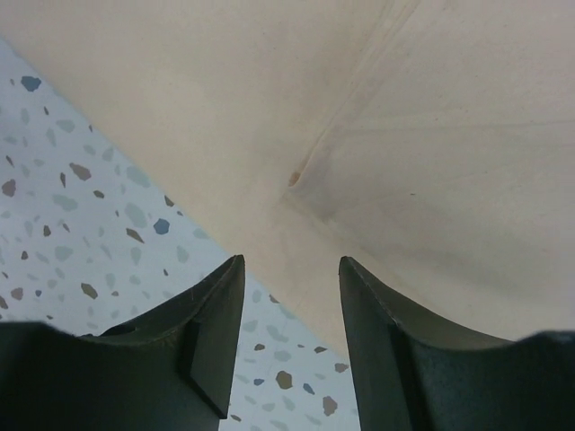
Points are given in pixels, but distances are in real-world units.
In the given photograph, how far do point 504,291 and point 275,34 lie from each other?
0.648 feet

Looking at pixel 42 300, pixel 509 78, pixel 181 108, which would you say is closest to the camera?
pixel 509 78

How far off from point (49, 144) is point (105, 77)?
83mm

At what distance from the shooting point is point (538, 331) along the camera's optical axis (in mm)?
33

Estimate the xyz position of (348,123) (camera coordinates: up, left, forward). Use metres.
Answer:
(0.055, -0.030, 0.199)

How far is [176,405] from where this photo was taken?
68 mm

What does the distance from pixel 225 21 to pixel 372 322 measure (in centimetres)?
18.6

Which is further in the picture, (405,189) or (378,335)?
(405,189)

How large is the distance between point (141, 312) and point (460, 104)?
0.956ft

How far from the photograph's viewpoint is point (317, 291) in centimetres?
24.6

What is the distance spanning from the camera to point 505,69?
0.168 m

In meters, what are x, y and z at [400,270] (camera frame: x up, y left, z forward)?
(-0.031, -0.067, 0.223)

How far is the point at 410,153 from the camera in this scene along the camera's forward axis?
19.7 centimetres

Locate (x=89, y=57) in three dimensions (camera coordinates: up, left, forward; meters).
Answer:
(0.112, 0.140, 0.238)

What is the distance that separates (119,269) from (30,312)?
0.479ft

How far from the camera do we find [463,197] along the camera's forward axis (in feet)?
0.645

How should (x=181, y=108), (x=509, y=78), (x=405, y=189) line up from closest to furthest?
(x=509, y=78)
(x=405, y=189)
(x=181, y=108)

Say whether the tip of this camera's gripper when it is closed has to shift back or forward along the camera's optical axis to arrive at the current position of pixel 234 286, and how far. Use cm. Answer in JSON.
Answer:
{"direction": "back", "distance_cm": 2.6}

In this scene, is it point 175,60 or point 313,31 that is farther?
point 175,60

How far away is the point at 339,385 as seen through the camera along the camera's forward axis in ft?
0.883

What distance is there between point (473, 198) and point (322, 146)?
8.9 cm

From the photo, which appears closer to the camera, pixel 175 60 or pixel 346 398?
pixel 175 60

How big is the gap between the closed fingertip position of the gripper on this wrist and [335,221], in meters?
0.082

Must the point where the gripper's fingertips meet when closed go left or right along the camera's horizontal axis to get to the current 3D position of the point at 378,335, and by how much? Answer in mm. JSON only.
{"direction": "right", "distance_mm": 21}

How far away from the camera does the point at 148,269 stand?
0.289 m

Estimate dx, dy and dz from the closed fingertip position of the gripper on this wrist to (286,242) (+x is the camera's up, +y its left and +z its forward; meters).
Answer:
(0.003, 0.004, 0.092)

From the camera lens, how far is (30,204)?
307 millimetres
